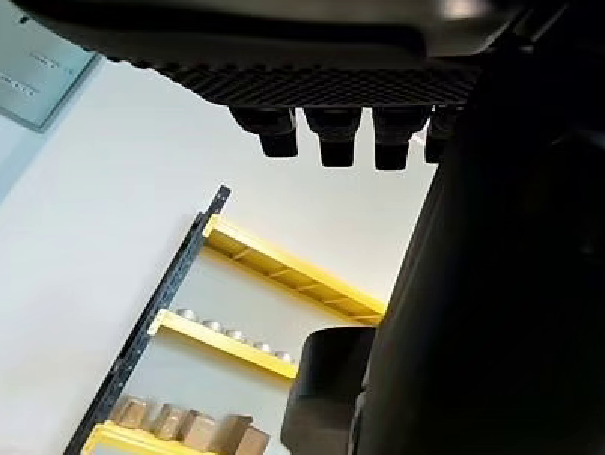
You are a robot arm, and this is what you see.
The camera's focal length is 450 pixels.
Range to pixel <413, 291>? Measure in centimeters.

8.0 cm from the camera.

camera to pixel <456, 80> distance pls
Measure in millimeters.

That's 66 mm.

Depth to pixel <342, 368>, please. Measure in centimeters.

I'd estimate 19.9 cm.

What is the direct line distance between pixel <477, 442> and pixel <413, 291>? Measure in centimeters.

Just about 2.7 cm.

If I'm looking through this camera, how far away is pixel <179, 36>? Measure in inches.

That's 2.6 in.

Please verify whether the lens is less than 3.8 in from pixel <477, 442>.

Yes

